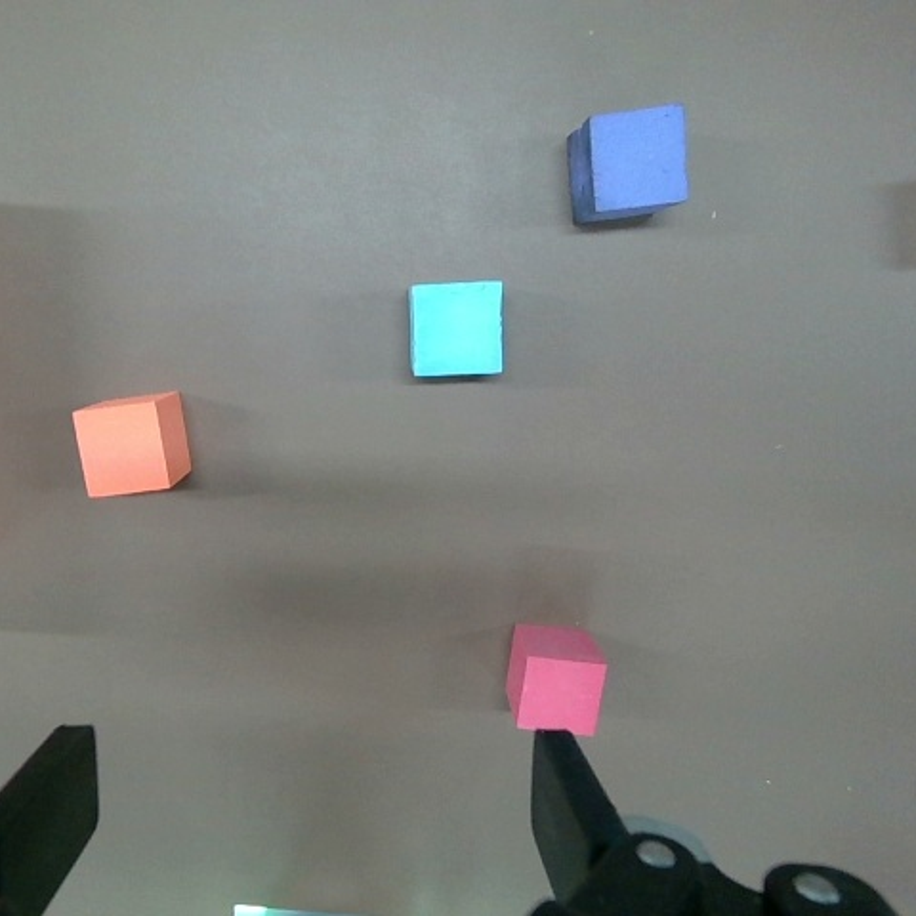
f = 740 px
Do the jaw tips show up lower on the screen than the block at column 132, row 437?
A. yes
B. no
A.
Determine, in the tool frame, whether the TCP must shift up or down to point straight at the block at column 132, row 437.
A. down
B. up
B.
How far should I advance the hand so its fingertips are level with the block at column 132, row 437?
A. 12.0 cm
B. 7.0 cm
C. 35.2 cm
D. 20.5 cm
C.
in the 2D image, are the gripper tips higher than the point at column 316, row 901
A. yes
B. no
A.
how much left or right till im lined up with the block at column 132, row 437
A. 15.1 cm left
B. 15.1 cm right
A.
